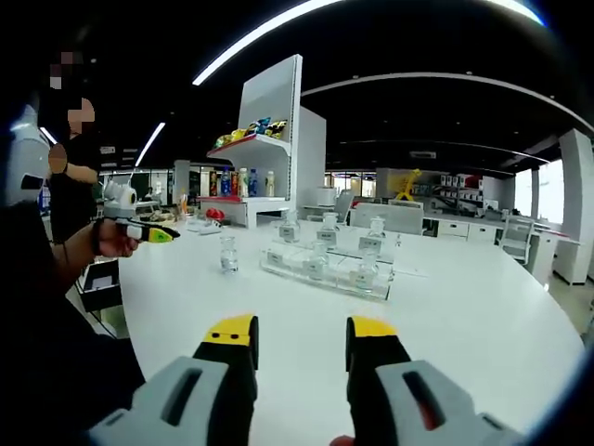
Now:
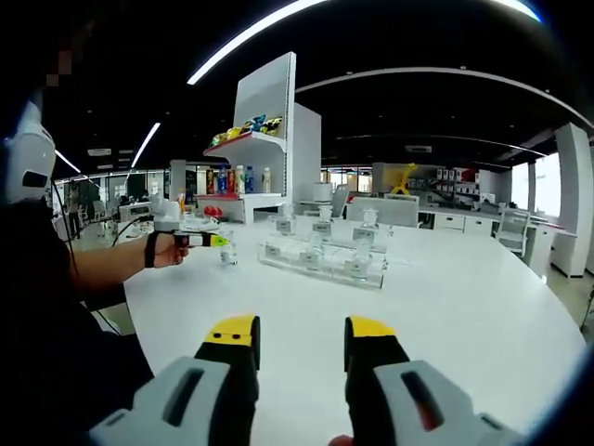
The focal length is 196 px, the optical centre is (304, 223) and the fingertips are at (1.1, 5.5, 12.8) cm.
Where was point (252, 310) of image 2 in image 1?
[251, 311]
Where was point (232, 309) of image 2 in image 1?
[231, 312]
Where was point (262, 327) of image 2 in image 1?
[260, 327]
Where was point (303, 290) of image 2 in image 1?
[305, 300]
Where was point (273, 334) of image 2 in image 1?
[274, 346]
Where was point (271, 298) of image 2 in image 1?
[273, 306]
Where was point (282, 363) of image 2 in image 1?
[283, 370]
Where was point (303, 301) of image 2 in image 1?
[305, 312]
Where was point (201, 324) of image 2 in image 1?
[199, 332]
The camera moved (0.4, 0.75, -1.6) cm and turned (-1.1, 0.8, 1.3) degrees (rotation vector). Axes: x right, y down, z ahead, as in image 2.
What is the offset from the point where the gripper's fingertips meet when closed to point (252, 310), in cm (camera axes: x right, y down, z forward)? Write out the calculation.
Match in image 1: (251, 311)
Lens distortion: small
Without the rotation = (251, 311) rotated by (1.1, -0.8, -1.3) degrees = (250, 308)
Disparity in x = 250 - 252 = -2 px, too small to triangulate
Depth by eye: about 30.0 cm
Right of the camera: about -8.7 cm
Down from the camera: about 14.8 cm
From the fingertips = (right, down, depth) - fingertips = (-8.7, 14.8, 30.0) - (1.1, 5.5, 12.8) = (-9.8, 9.3, 17.2) cm
Between the fingers? no
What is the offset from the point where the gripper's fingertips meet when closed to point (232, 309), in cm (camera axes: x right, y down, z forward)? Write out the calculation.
Match in image 1: (231, 312)
Lens distortion: too large to triangulate
Depth by eye: about 29.5 cm
Right of the camera: about -12.3 cm
Down from the camera: about 14.7 cm
From the fingertips = (right, down, depth) - fingertips = (-12.3, 14.7, 29.5) - (1.1, 5.5, 12.8) = (-13.4, 9.2, 16.7) cm
Between the fingers? no
